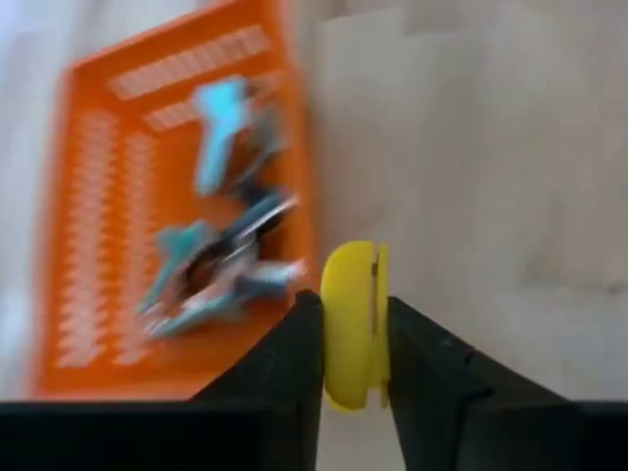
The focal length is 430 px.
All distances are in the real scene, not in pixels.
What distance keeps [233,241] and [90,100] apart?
4.65 inches

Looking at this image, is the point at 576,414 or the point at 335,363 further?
the point at 335,363

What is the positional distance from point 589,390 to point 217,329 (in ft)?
0.59

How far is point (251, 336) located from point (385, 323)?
0.474 ft

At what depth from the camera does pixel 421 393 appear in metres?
0.07

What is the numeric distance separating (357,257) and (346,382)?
29 mm

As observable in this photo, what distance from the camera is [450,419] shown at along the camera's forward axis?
0.204ft

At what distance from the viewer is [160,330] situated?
23.0cm

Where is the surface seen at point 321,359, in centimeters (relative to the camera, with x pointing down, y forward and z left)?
(2.4, 8.3, -0.1)

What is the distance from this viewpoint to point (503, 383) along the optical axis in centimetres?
6.2

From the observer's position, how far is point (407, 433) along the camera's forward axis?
0.08 metres

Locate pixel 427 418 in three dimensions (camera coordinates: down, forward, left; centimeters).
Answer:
(3.1, 7.2, -1.9)

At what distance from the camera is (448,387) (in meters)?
0.06

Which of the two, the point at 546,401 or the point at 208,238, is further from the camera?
the point at 208,238

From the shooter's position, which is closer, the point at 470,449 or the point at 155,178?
the point at 470,449

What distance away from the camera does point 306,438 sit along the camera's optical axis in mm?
68

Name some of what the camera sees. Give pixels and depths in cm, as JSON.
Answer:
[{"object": "yellow tape roll", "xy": [349, 314], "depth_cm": 9.5}]

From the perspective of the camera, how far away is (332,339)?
9.4 centimetres
